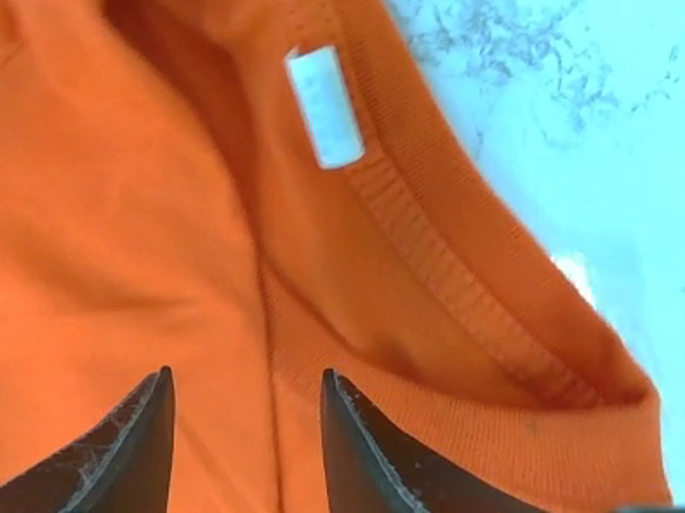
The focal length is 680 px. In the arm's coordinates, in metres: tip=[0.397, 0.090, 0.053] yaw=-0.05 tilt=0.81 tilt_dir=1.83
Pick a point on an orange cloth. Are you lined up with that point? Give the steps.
Orange cloth: at (46, 190)
Where the gripper would land if lowered vertically: (286, 359)
Error right in the image ≈ -0.069 m
Error up in the image ≈ 0.047 m
Image right, in the arm's axes = (cos(yaw), sin(yaw)) = (cos(-0.05), sin(-0.05)) = (0.999, -0.050)
Image up, in the arm's axes = (-sin(yaw), cos(yaw)) = (0.050, 0.999)
Move = error right × image right + error up × image up = -0.069 × (0.999, -0.050) + 0.047 × (0.050, 0.999) = (-0.067, 0.050) m
New position = tip + move = (0.397, 0.090) + (-0.067, 0.050) = (0.330, 0.140) m
Length of the move = √((-0.067)² + 0.050²) = 0.084 m
Lined up (within 0.02 m)? 0.084 ≥ 0.02, so no
